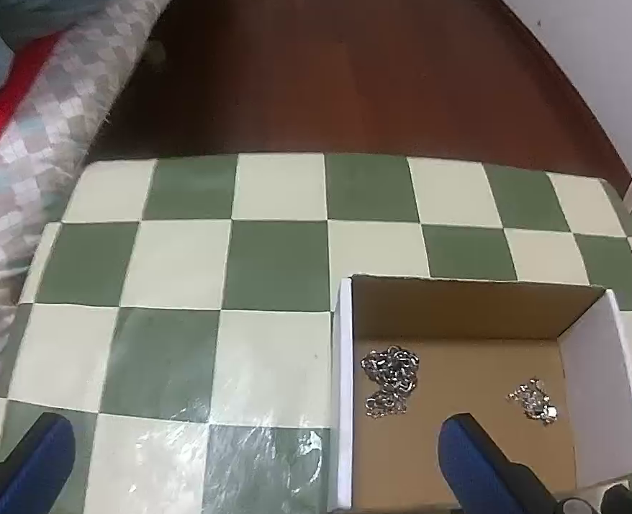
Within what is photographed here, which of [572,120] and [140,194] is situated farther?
[572,120]

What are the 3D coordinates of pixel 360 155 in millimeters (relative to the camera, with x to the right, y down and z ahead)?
(42, -92, 391)

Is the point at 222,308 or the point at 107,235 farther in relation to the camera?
the point at 107,235

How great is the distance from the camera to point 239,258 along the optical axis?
1.060 feet

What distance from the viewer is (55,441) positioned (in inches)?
3.35

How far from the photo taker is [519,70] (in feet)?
4.462

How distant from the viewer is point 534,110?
122.7 centimetres

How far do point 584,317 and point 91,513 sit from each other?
1.134 ft

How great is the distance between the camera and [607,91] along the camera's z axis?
1.027 metres

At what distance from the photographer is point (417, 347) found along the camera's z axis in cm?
28.7

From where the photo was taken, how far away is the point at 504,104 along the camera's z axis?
1.224m

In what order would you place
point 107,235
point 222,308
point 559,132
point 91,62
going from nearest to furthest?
point 222,308
point 107,235
point 91,62
point 559,132

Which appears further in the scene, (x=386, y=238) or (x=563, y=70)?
(x=563, y=70)

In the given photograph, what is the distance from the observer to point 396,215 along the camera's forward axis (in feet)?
1.158

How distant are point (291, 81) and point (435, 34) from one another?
0.653 metres

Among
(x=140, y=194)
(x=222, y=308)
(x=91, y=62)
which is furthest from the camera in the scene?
(x=91, y=62)

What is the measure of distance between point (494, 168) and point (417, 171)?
0.083 m

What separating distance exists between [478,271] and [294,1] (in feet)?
5.341

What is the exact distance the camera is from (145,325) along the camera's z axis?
0.287m

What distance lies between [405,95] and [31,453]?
1275mm

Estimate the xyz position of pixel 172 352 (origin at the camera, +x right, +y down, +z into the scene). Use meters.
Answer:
(-0.095, 0.063, 0.278)

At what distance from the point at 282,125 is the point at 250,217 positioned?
80.4 centimetres

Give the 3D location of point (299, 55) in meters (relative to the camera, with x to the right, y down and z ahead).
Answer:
(-0.037, -0.640, 1.299)
